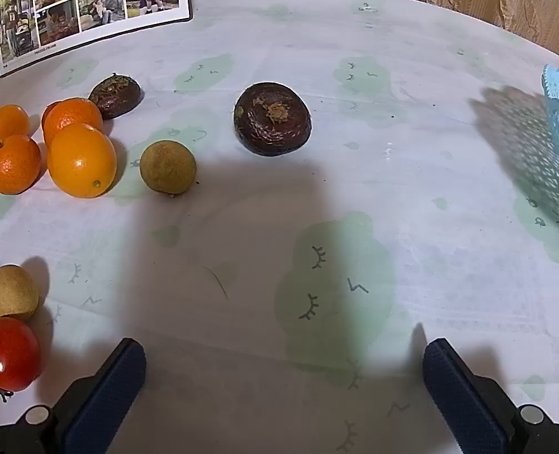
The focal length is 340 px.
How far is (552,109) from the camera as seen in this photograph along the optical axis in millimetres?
139

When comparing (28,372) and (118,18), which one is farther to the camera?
(118,18)

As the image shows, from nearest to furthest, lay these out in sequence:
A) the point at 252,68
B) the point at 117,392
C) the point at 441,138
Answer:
the point at 117,392, the point at 441,138, the point at 252,68

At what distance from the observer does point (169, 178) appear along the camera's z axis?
0.15m

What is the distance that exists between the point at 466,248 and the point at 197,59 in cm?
25.8

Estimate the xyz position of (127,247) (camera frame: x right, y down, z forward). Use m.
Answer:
(-0.068, 0.009, 0.144)

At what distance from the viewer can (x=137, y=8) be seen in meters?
0.34

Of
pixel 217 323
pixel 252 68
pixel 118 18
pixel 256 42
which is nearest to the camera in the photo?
pixel 217 323

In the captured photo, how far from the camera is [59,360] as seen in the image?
109 millimetres

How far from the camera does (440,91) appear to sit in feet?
0.77

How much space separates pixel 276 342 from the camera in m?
0.12

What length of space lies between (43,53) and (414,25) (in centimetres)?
47.8

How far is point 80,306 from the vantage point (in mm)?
126

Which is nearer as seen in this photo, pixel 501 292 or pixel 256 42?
pixel 501 292

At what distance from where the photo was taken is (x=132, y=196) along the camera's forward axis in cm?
16.4

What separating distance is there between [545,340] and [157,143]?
0.650 ft

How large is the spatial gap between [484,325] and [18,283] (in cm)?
19.1

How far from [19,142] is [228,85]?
0.491 ft

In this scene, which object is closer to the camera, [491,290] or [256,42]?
[491,290]

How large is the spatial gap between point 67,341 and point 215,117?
153mm

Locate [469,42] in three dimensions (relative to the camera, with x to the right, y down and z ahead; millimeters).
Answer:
(227, -227, 327)

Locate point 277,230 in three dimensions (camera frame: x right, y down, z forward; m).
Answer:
(-0.001, 0.002, 0.147)

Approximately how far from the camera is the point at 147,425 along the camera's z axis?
0.315 feet
